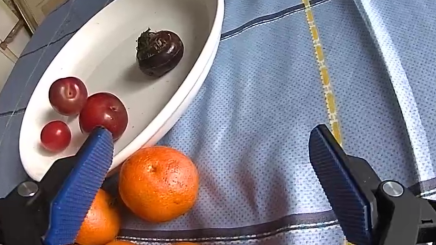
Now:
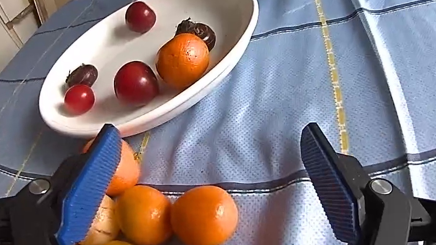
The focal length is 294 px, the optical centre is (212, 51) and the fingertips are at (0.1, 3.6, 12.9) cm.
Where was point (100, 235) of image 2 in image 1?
out of view
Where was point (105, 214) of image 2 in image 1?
out of view
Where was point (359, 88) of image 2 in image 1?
[357, 91]
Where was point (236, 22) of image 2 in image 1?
[203, 20]
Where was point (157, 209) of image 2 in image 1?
out of view
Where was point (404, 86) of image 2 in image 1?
[413, 82]
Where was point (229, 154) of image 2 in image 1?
[210, 192]
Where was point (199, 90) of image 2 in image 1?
[171, 114]
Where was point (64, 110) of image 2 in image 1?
[43, 149]
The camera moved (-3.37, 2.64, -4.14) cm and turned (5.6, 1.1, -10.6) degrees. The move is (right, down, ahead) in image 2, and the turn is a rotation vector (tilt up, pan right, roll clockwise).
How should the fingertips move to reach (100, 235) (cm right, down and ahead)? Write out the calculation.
In image 1: out of view, so can't triangulate
Depth by eye: about 14.5 cm
Right of the camera: about -6.9 cm
Down from the camera: about 11.3 cm
From the fingertips = (right, down, depth) - fingertips = (-6.9, 11.3, 14.5) - (0.1, 3.6, 12.9) = (-7.0, 7.7, 1.6) cm
Between the fingers? no
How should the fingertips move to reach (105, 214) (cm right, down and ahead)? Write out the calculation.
In image 1: out of view, so can't triangulate
Depth by eye: about 15.3 cm
Right of the camera: about -6.6 cm
Down from the camera: about 10.2 cm
From the fingertips = (right, down, depth) - fingertips = (-6.6, 10.2, 15.3) - (0.1, 3.6, 12.9) = (-6.7, 6.6, 2.4) cm
Between the fingers? no
